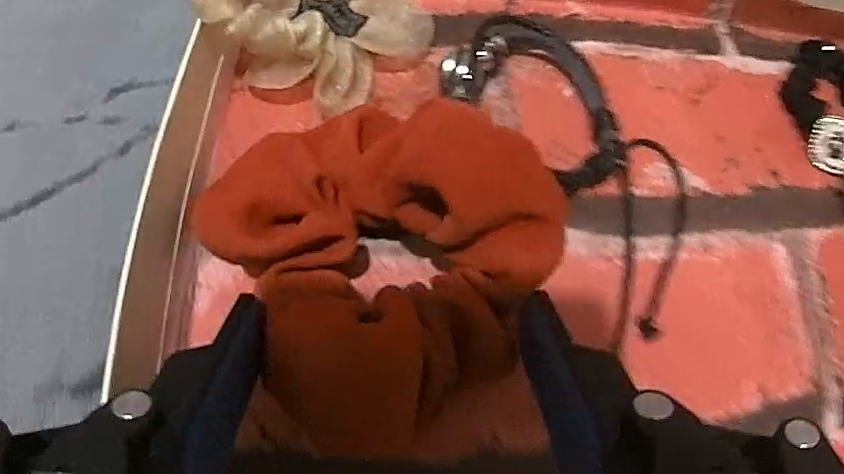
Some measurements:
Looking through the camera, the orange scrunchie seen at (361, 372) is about 10.9 cm away.
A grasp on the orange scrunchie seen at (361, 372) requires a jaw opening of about 7.3 cm.
